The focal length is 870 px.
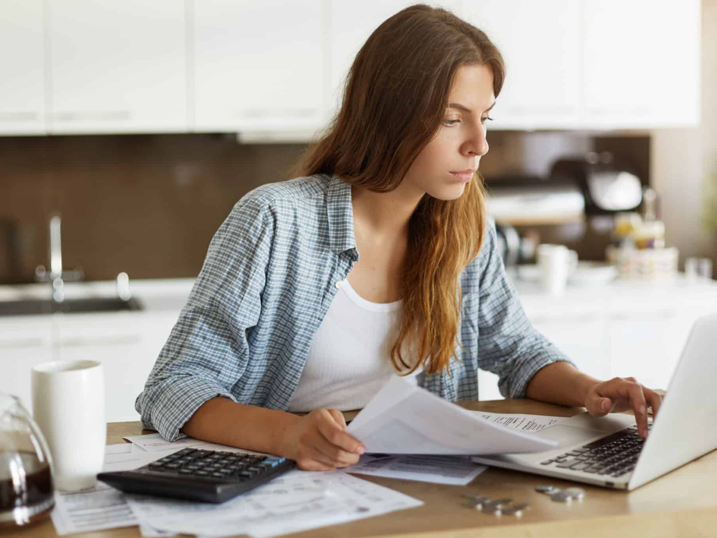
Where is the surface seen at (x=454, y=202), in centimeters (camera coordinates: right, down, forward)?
(18, -12, 159)

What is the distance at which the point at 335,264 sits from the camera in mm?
1458

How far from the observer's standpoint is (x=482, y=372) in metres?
3.00

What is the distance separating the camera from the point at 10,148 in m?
3.18

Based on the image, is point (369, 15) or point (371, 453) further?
point (369, 15)

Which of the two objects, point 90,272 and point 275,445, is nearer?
point 275,445

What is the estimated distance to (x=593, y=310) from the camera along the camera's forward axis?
121 inches

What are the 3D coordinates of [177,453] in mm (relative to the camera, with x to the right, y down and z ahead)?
(-213, 217, 1016)

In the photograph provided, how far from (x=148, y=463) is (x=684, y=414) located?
24.8 inches

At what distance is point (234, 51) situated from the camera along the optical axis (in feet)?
9.85

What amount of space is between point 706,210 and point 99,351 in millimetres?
2546

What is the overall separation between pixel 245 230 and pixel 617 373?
2.13 metres

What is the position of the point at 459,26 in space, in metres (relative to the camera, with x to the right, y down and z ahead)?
(0.17, -0.40, 1.45)

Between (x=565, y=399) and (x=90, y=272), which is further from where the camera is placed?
(x=90, y=272)

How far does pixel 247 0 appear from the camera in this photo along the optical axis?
2.99 m

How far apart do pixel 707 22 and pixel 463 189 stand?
2.51 meters

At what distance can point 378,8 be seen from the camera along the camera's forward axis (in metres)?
3.09

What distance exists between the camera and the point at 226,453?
103 centimetres

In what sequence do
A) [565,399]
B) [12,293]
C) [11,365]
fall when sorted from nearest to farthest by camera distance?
[565,399]
[11,365]
[12,293]

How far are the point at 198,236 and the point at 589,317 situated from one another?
1.50 meters

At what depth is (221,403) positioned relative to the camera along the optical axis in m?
1.18

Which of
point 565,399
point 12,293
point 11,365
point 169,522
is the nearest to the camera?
point 169,522

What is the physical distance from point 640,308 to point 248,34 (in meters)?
1.69
